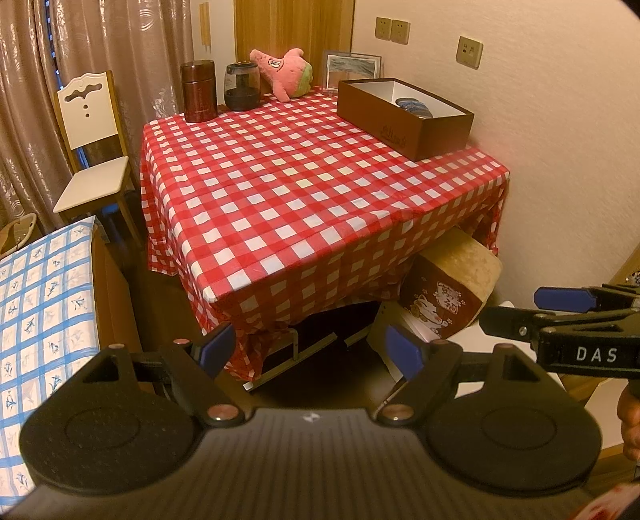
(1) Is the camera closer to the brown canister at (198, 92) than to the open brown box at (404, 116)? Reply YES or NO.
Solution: NO
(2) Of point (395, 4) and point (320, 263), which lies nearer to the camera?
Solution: point (320, 263)
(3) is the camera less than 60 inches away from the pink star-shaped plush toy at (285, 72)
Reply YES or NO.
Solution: YES
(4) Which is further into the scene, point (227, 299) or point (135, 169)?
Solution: point (135, 169)
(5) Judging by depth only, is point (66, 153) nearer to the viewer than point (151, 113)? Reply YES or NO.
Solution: YES
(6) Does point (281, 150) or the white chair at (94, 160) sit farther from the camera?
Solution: white chair at (94, 160)
